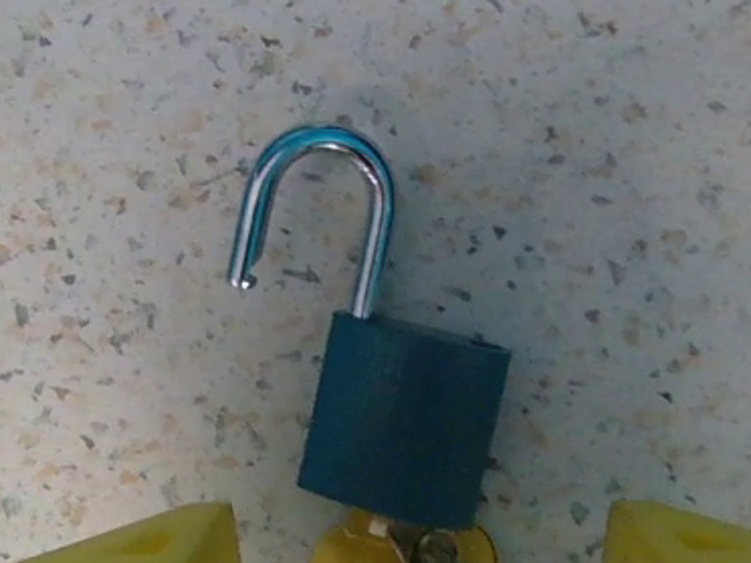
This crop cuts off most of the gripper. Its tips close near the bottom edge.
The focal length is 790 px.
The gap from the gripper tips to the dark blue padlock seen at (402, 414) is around 16mm.
